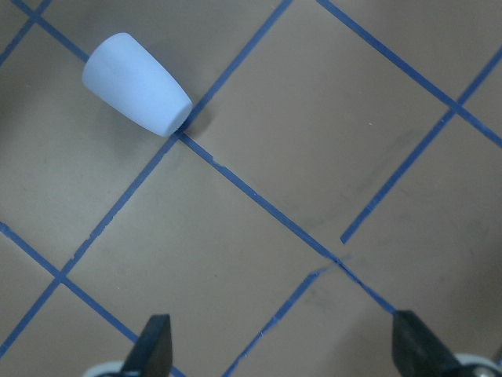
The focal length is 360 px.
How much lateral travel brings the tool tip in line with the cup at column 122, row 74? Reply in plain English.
The off-center distance of the cup at column 122, row 74 from the gripper centerline is 15.2 centimetres left.
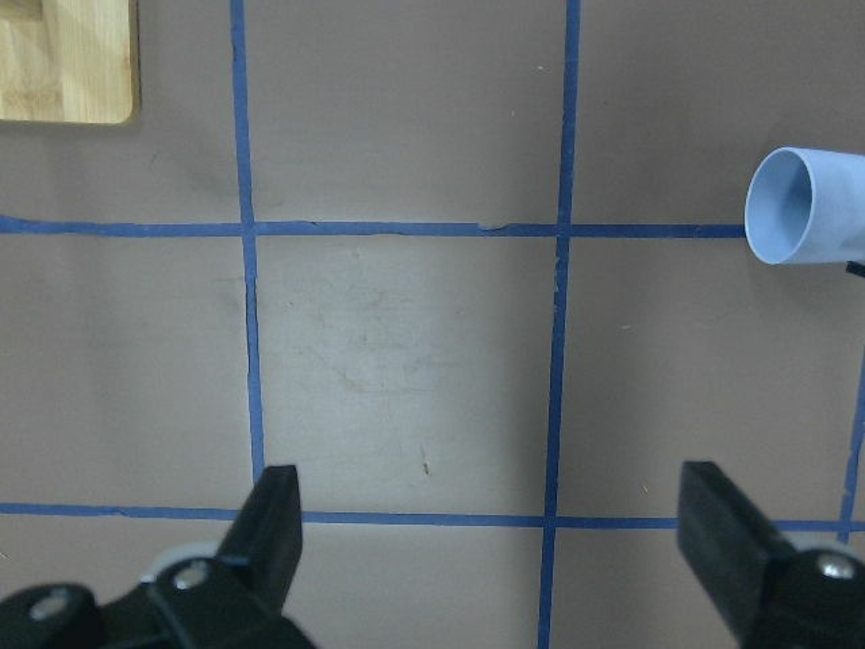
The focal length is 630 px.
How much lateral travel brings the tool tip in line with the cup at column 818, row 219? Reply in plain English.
The off-center distance of the cup at column 818, row 219 from the gripper centerline is 21.7 centimetres right.
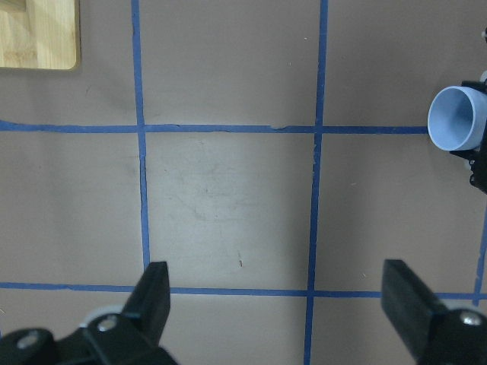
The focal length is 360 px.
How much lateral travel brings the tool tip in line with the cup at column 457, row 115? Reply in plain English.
The off-center distance of the cup at column 457, row 115 from the gripper centerline is 24.1 centimetres right.
